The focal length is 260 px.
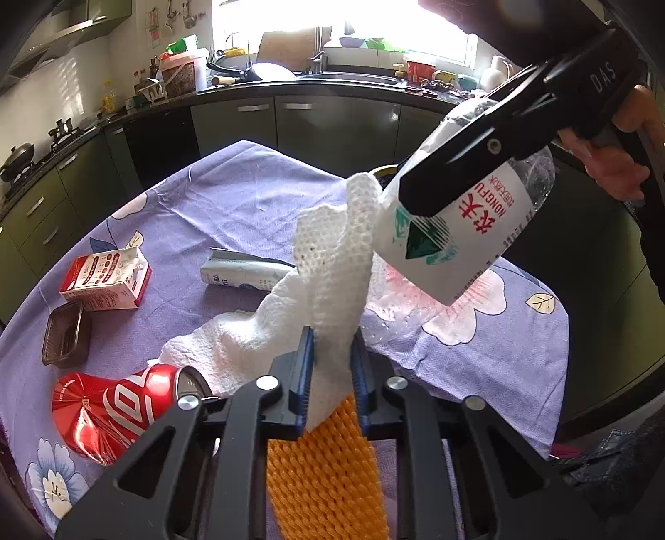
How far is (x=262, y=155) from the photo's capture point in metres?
0.37

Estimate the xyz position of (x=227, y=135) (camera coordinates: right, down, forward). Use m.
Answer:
(-0.395, -0.525, 0.826)

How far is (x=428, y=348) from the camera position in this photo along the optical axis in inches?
7.01

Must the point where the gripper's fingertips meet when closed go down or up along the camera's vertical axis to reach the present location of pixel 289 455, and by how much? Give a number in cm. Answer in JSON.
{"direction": "down", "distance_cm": 6.4}

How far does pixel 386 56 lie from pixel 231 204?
1.14 m

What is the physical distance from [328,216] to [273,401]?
0.09 m

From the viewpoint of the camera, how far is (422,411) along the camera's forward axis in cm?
6.2

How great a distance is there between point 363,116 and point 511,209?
72.6cm

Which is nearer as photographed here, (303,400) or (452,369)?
(303,400)

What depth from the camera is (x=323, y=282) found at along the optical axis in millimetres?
114

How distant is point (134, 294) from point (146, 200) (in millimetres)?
173

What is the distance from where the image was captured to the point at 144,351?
0.17 meters

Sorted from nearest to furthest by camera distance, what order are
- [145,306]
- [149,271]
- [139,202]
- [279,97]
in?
[145,306]
[149,271]
[139,202]
[279,97]

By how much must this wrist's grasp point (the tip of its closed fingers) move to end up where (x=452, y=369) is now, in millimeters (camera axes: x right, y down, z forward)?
(92, 38, 36)

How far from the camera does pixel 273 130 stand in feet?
2.52

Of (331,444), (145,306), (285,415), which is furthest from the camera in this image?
(145,306)

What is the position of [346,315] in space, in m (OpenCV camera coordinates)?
(0.007, 0.018, 0.106)

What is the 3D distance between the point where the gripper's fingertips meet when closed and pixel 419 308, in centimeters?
10.4

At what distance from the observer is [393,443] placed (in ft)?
0.44

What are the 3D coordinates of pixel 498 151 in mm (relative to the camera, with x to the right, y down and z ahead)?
(55, -40, 64)

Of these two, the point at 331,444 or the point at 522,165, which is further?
the point at 331,444

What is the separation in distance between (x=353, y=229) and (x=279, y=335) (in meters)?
0.07

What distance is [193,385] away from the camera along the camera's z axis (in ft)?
0.40

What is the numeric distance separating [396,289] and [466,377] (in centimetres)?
9.7

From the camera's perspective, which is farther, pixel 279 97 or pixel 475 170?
pixel 279 97

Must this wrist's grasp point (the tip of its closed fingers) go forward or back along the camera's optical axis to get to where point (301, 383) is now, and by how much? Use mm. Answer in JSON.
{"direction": "back", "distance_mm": 51}

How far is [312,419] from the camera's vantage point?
0.384 ft
